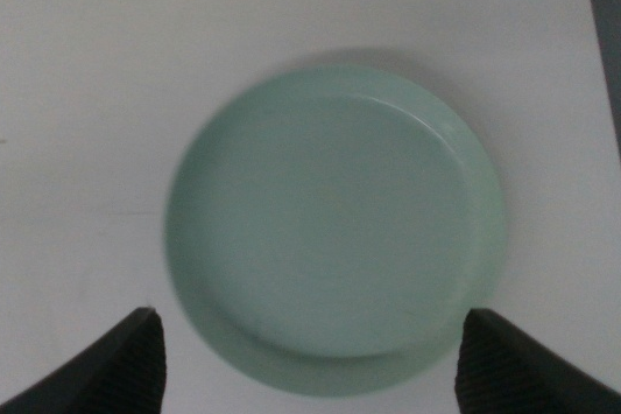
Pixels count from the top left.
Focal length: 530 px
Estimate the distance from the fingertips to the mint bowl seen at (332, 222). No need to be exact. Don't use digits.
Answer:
eighteen centimetres
